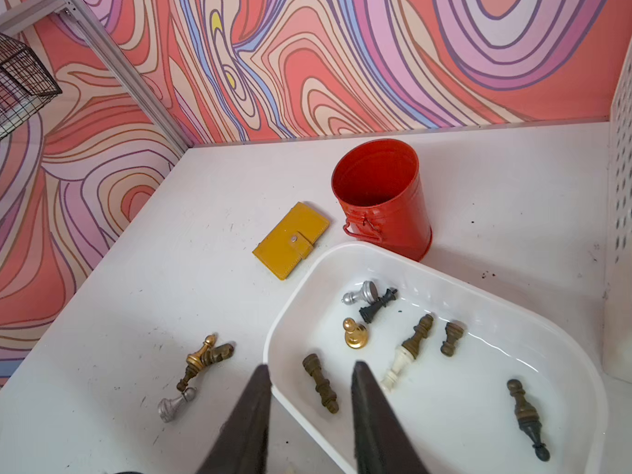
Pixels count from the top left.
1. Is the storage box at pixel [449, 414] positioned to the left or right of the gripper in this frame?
right
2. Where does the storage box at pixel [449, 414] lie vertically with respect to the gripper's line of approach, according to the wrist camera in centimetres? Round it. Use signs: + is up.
-19
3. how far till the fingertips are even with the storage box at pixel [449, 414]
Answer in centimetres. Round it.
10
